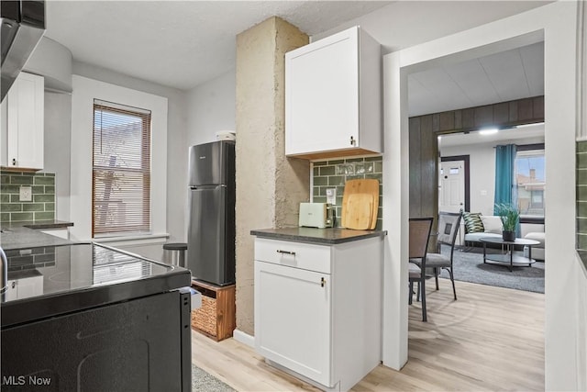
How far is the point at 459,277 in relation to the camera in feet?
15.5

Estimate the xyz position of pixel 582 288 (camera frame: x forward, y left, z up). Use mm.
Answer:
(1258, -1132, -363)

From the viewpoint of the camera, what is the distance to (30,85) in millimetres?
2818

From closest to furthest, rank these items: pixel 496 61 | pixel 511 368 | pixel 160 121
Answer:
pixel 511 368 < pixel 496 61 < pixel 160 121

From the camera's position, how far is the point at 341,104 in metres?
2.13

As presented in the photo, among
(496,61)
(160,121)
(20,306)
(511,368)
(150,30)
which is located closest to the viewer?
(20,306)

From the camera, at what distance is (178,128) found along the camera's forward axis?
424 cm

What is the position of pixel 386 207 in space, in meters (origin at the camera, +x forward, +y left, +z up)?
(2.26, -0.65, -0.08)

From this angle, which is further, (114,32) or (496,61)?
(496,61)

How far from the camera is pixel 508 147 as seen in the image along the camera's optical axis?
7566 millimetres

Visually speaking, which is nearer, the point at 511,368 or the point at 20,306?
the point at 20,306

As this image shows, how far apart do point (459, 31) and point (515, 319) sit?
8.77 ft

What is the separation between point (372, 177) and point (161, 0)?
199 cm

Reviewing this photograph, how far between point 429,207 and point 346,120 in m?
3.81

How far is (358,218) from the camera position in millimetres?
2367

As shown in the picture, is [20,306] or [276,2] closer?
[20,306]

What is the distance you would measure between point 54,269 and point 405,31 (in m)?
2.38

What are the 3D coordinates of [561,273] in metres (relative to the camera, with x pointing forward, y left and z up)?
(1.63, -1.36, -0.39)

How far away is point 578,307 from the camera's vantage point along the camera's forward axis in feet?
4.63

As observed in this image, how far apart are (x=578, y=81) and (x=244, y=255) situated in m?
2.33

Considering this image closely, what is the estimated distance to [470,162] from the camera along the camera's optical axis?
8281mm

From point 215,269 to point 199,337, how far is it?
1.89 feet

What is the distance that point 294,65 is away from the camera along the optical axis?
7.89 feet
